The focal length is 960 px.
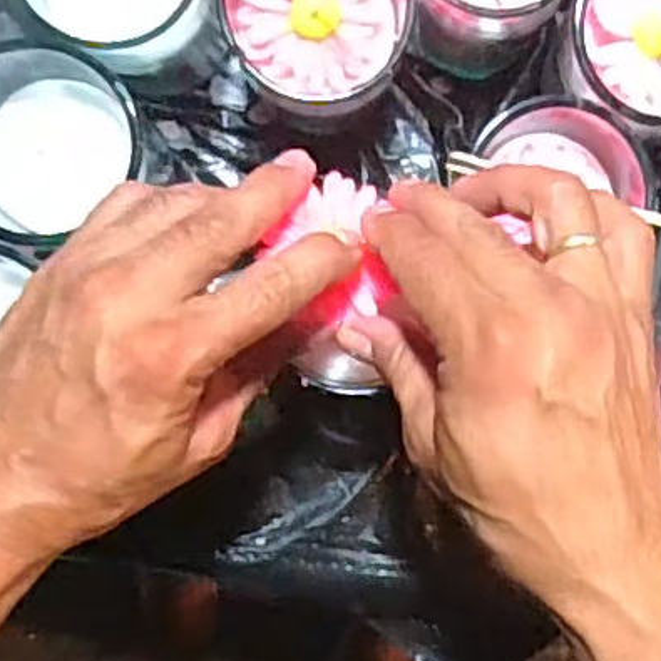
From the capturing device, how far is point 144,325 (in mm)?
291

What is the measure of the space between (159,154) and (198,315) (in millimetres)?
175

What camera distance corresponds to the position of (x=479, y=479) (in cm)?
28.0

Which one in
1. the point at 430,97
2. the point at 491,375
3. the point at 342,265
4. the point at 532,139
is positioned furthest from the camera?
the point at 430,97

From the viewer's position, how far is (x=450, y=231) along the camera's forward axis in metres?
0.315

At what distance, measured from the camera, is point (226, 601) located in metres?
1.145

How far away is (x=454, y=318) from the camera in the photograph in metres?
0.282

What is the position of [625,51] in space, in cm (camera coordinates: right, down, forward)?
(11.7, -11.1, 37.6)

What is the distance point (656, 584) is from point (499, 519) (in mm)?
52

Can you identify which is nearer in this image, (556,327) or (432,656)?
(556,327)

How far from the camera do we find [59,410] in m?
0.294

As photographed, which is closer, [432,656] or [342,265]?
[342,265]

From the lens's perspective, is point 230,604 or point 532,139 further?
point 230,604

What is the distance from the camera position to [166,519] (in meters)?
1.149

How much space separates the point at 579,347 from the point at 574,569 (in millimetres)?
67

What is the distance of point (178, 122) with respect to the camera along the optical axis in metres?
0.455

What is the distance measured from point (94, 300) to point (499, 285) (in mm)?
121

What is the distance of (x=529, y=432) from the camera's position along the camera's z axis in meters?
0.273

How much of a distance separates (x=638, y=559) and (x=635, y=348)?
6.7cm

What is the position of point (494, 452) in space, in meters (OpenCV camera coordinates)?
(0.048, 0.036, 0.277)

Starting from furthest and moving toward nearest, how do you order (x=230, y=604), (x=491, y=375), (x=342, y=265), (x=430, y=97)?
(x=230, y=604), (x=430, y=97), (x=342, y=265), (x=491, y=375)

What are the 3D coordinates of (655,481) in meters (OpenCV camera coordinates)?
(0.102, 0.047, 0.289)

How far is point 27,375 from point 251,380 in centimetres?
7.4
